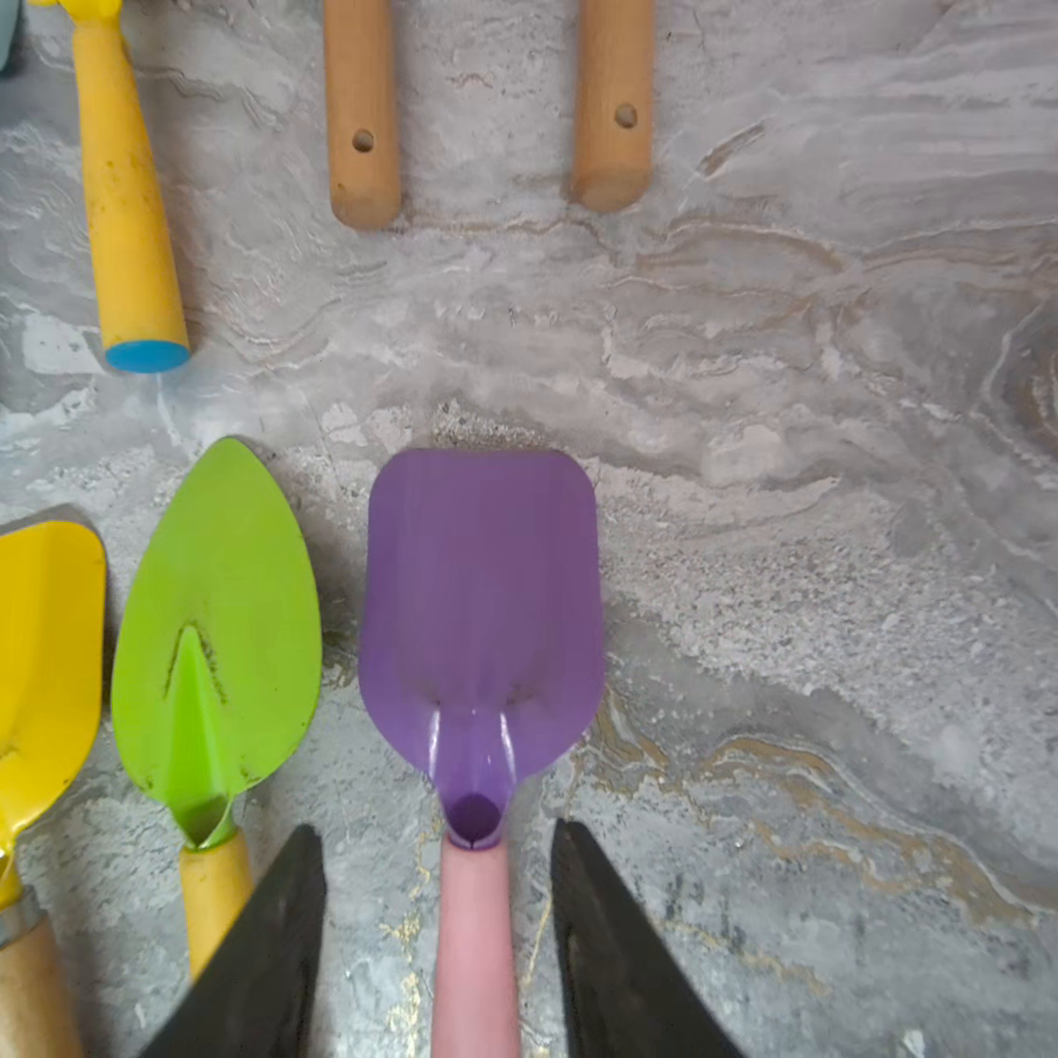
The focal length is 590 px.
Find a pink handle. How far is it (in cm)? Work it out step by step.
Position in the image: (475, 1001)
Edges: (438, 946), (511, 946)
Span in pixels = 511 − 438 = 73 px
Physical span ≈ 1.9 cm
Depth = focal length × physical span ÷ span in pixels = 590 × 1.9 ÷ 73 = 15.4 cm
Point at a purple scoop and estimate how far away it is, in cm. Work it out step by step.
Position in the image: (481, 619)
Edges: (360, 647), (603, 652)
Span in pixels = √((603 − 360)² + (652 − 647)²) = 243 px
Physical span ≈ 6.9 cm
Depth = focal length × physical span ÷ span in pixels = 590 × 6.9 ÷ 243 = 16.8 cm
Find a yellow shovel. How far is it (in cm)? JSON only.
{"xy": [5, 714], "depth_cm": 17.6}
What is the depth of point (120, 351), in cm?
18.7
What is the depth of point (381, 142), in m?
0.184
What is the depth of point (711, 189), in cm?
19.0
